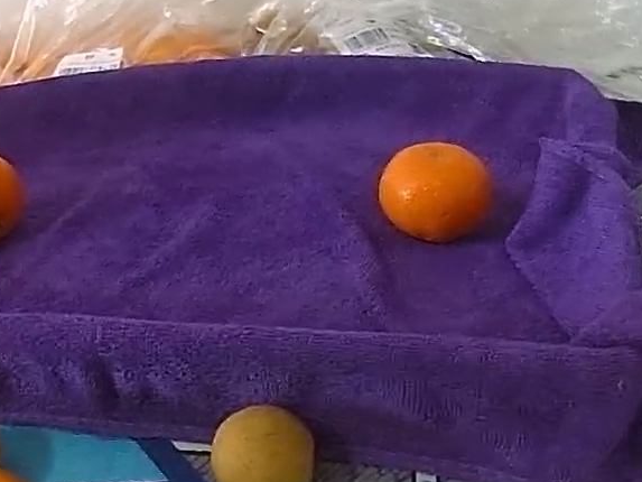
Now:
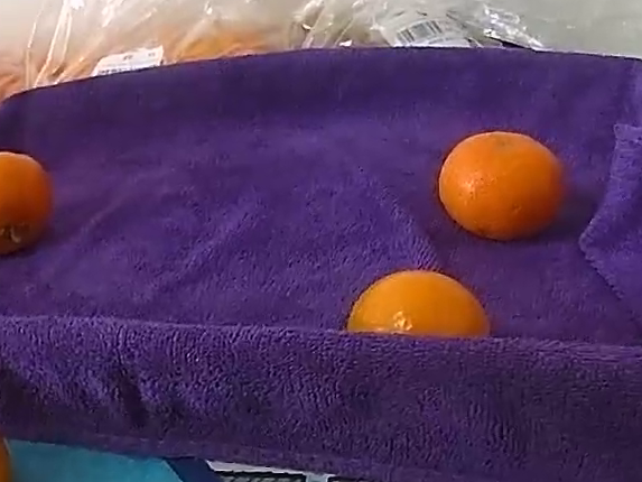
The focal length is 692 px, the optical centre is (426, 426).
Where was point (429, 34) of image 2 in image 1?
[376, 41]
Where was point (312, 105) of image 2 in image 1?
[264, 110]
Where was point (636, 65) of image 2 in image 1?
[568, 76]
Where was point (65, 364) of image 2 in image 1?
[47, 356]
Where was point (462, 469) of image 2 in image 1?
[393, 447]
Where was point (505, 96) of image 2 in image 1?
[445, 104]
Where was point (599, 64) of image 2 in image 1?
[534, 74]
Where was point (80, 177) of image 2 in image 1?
[48, 176]
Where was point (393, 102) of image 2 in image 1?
[340, 108]
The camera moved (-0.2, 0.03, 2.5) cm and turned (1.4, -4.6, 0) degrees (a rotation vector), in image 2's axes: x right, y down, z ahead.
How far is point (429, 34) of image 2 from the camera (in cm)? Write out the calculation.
Match in image 1: (376, 41)
Lens distortion: too large to triangulate
Depth by eye ≈ 30.3 cm
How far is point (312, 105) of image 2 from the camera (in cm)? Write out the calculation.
Match in image 1: (264, 110)
Lens distortion: too large to triangulate
Depth by eye ≈ 29.0 cm
